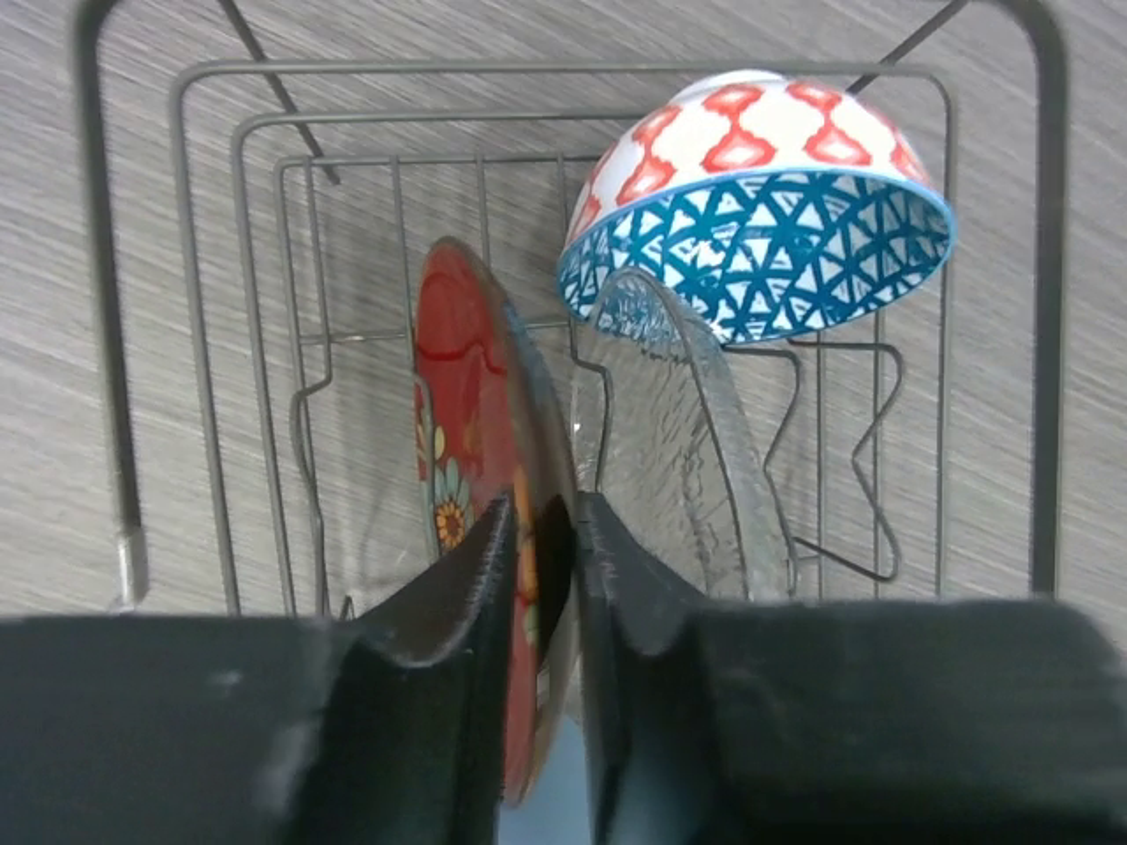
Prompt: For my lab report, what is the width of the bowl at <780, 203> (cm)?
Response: around 10 cm

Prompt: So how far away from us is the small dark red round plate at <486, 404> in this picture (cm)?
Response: around 16 cm

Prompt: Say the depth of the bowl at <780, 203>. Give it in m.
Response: around 0.23 m

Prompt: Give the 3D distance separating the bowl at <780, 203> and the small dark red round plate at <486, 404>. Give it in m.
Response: around 0.13 m

